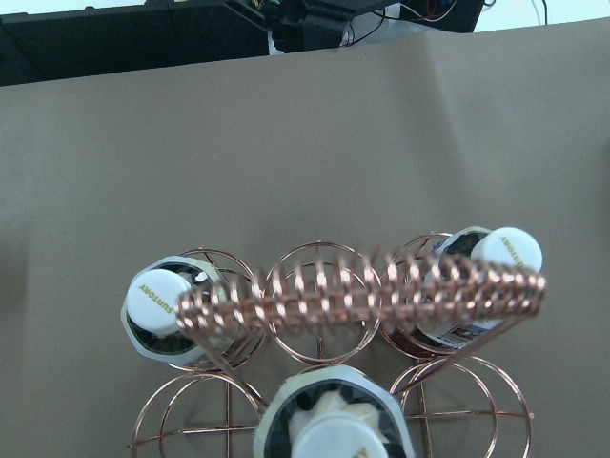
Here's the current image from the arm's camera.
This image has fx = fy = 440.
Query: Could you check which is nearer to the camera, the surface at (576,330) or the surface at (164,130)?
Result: the surface at (576,330)
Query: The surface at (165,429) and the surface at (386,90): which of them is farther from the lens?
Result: the surface at (386,90)
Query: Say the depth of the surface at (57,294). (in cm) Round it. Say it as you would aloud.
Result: forty-two centimetres
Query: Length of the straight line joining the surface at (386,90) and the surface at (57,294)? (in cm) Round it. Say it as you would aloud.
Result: forty centimetres
